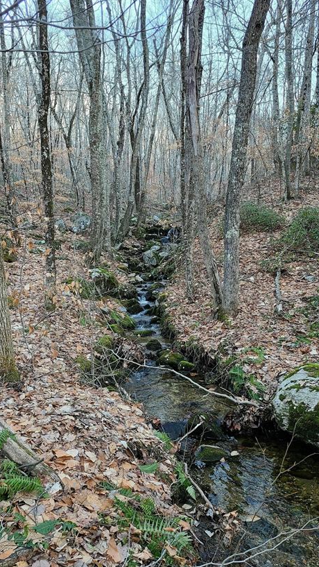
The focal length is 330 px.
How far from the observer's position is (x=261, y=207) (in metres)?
13.6

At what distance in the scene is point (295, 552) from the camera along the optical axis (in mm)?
3624

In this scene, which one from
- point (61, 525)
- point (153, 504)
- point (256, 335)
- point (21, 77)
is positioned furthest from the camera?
point (21, 77)

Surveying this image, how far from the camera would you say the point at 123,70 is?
776 inches

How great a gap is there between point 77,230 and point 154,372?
10.6m

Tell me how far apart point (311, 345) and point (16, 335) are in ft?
19.3

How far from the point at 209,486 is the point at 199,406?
1.88m

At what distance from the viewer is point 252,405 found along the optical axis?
19.1 ft

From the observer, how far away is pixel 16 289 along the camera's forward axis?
28.9 ft

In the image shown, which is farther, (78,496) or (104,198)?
(104,198)

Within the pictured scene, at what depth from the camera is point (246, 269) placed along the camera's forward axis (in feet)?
34.5

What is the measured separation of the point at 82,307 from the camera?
6492mm

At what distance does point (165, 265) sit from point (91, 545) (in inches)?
506

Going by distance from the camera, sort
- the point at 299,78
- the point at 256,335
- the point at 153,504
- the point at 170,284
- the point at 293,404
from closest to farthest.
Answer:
the point at 153,504 < the point at 293,404 < the point at 256,335 < the point at 170,284 < the point at 299,78

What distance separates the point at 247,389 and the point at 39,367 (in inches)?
148

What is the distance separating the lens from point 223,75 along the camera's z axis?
19754 mm

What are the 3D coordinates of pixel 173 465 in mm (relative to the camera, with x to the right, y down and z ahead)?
(182, 2437, 4462)

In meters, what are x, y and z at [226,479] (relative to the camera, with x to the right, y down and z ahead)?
(0.95, 2.77, 4.72)

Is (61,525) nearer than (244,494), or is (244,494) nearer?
(61,525)

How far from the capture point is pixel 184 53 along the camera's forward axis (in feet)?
31.5

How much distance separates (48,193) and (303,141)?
1112 centimetres

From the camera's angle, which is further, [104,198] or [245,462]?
[104,198]

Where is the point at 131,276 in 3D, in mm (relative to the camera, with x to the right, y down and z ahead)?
(-1181, -291, 14068)
